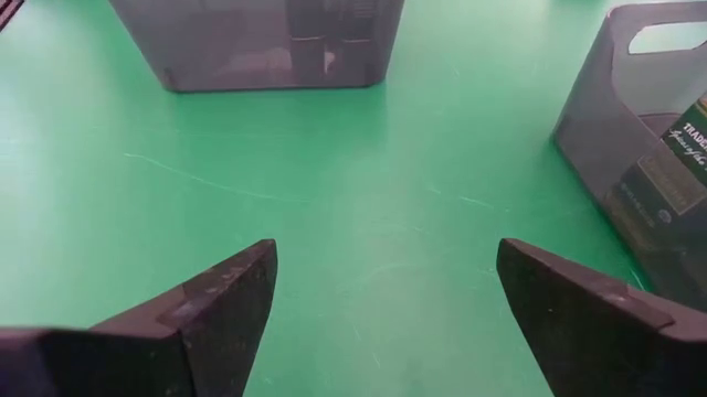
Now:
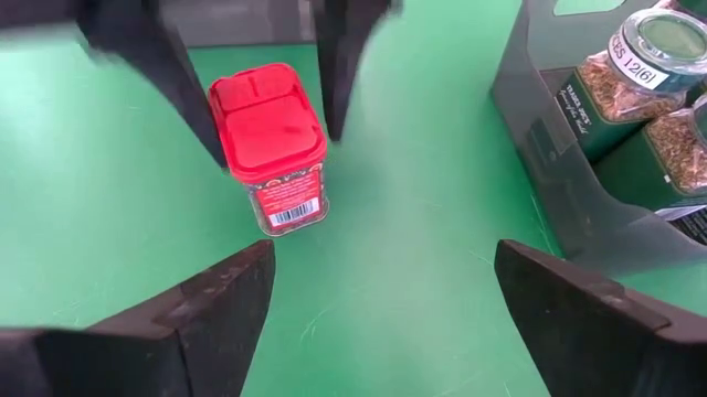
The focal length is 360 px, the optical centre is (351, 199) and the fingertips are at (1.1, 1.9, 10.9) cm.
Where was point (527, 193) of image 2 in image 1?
[623, 263]
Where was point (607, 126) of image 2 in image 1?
out of view
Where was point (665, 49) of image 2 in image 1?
out of view
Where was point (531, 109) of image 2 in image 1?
[622, 159]
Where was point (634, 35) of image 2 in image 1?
out of view
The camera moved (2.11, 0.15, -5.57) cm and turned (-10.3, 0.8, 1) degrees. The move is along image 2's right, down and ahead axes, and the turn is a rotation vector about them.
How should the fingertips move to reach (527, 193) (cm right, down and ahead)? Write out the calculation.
In image 1: (623, 263)
Lens distortion: small
Corrected for the turn = (623, 263) rotated by (10.3, -0.8, -1) degrees = (612, 193)
Disparity in x = 612 − 527 = 85 px
Pixels from centre = 612 − 351 = 261 px
Depth = (focal length × move right − pixels from centre × move ahead) ÷ disparity = (360 × 2.11 − 261 × (-5.57)) ÷ 85 = (759.6 − (-1453.77)) ÷ 85 = 2213.37 ÷ 85 = 26.0 cm
Right of the camera = (x − centre x) × depth ÷ focal length = (527 − 351) × 26.0 ÷ 360 = 12.7 cm
Down from the camera = (y − centre y) × depth ÷ focal length = (193 − 199) × 26.0 ÷ 360 = -0.4 cm
From the fingertips = (right, down, depth) − fingertips = (12.7, -0.4, 26.0) − (1.1, 1.9, 10.9) = (11.6, -2.3, 15.1) cm
Between the fingers? no
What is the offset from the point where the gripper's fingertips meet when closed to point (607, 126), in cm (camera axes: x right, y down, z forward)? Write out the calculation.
In image 1: out of view, so can't triangulate
Estimated depth ≈ 19.3 cm
Right of the camera ≈ 13.9 cm
Down from the camera ≈ -4.0 cm
From the fingertips = (right, down, depth) − fingertips = (13.9, -4.0, 19.3) − (1.1, 1.9, 10.9) = (12.8, -5.9, 8.4) cm
Between the fingers? no
